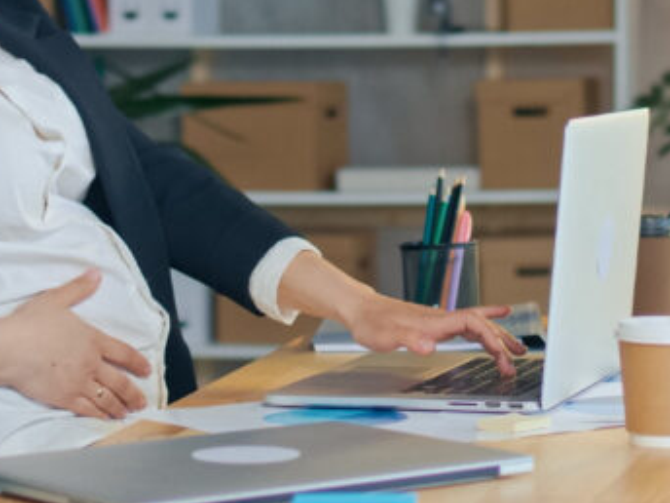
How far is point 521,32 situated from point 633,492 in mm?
3193

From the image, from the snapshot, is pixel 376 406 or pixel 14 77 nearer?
pixel 376 406

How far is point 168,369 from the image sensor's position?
6.63ft

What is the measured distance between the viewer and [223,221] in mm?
2062

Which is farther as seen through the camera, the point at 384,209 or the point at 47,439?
the point at 384,209

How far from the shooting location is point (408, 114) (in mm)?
4608

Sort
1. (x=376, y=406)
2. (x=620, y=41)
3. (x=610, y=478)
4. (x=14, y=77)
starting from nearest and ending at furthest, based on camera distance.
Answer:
(x=610, y=478) → (x=376, y=406) → (x=14, y=77) → (x=620, y=41)

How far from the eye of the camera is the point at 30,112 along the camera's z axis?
6.17 ft

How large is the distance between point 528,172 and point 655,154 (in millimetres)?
346

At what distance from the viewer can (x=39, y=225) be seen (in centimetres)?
181

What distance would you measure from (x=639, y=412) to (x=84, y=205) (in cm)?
82

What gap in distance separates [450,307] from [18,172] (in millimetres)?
521

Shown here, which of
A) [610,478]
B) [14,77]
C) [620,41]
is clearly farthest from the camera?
[620,41]

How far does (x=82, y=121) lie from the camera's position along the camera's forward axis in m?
1.97

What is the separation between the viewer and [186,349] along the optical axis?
204 centimetres

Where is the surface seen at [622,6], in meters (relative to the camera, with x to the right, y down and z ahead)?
(0.67, -0.57, 4.22)

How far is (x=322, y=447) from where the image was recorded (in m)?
1.24

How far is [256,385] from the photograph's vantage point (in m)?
1.69

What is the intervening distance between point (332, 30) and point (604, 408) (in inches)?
127

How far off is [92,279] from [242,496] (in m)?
0.71

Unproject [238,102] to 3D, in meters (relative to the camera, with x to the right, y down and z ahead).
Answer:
(-0.20, -0.31, 3.80)

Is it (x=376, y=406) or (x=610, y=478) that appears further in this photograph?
(x=376, y=406)

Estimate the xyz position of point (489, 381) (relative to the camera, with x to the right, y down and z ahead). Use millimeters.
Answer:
(136, 113, 1593)
